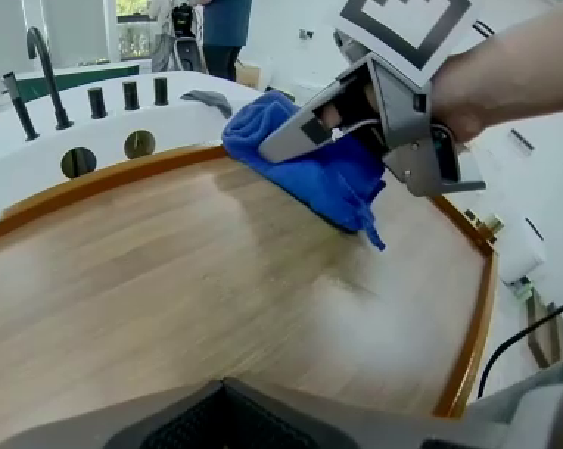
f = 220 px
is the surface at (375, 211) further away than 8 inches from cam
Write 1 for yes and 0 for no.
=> 1
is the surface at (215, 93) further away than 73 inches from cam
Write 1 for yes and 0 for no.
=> 0
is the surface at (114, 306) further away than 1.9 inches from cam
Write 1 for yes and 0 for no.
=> 1
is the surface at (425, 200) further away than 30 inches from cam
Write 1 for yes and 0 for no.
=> 0
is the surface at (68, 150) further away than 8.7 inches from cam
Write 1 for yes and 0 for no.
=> 1
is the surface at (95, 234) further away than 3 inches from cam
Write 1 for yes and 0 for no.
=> 1
